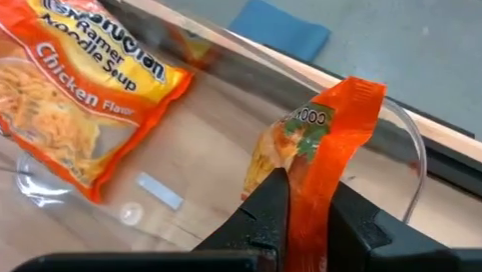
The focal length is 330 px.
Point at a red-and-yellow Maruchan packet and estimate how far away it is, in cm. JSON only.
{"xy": [67, 86], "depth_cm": 20.0}
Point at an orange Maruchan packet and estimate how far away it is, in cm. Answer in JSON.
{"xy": [310, 142], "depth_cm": 9.4}
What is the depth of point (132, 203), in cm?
24.0
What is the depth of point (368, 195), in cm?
23.8
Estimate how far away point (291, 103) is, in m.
0.258
